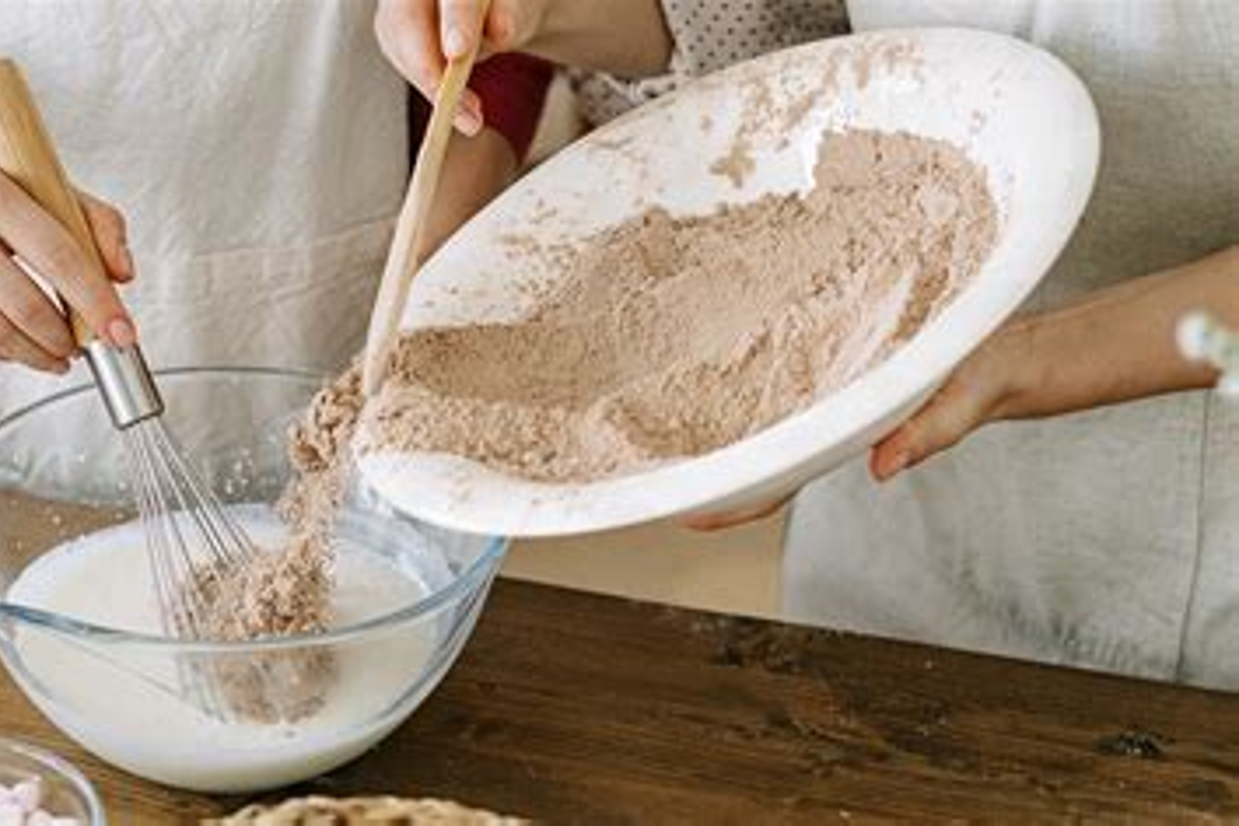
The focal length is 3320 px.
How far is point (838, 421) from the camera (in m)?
1.126
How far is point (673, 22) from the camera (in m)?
1.477
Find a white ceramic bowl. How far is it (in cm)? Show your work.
Position in the image: (782, 148)
Endpoints: (369, 477), (1076, 78)
Size in the image = √((1076 − 369)² + (477 − 78)²) = 812 px
Physical size ≈ 31.5 cm
Depth = focal length × physical size ÷ size in the image = 3320 × 31.5 ÷ 812 = 128.8 cm
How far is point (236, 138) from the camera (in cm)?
151.1
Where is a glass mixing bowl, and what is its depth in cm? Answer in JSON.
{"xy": [152, 670], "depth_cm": 123.5}
